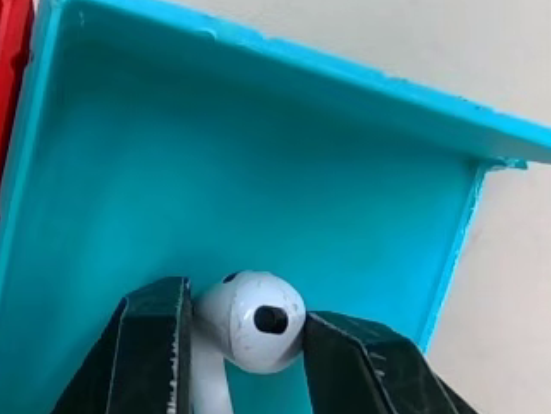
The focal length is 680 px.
Pixel 150,361 is at a depth of 7 cm.
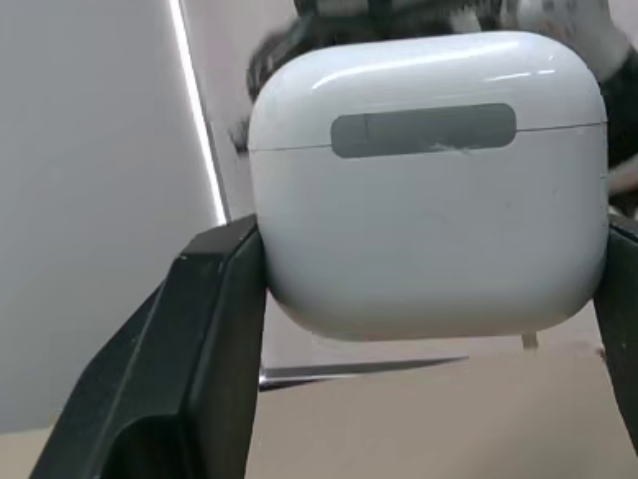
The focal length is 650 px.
Pixel 494,41 is at a depth of 8 cm.
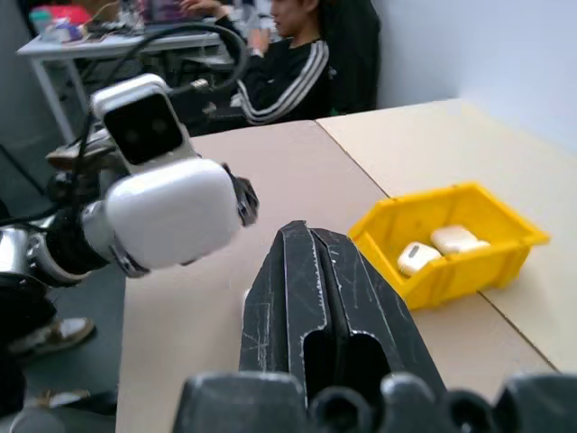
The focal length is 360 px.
Pixel 325,239 is at a depth of 8 cm.
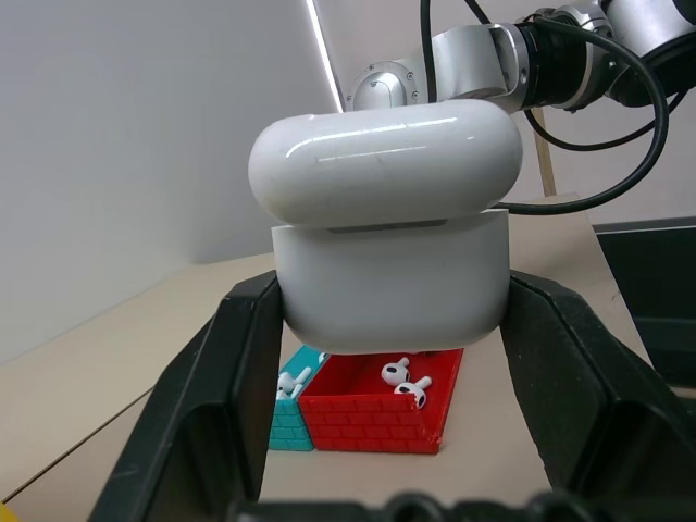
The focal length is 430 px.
Pixel 588,54 is at a depth of 28 cm.
